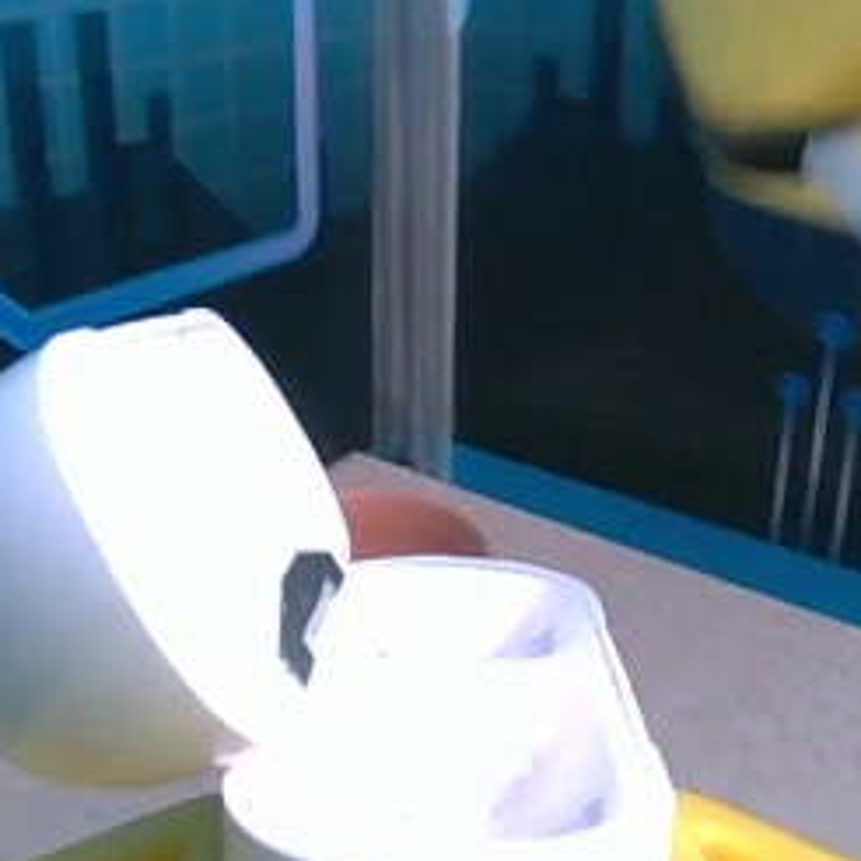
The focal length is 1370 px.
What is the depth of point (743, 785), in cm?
57.9
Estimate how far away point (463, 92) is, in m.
0.831
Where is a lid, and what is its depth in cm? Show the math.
Location: (120, 537)
Endpoints: (18, 365), (218, 766)
Size in the image = √((218 - 18)² + (766 - 365)²) = 448 px
True size ≈ 2.0 cm
Distance = focal length · true size / size in the image = 1370 · 2.0 / 448 = 6.1 cm
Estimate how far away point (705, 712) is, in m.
0.627
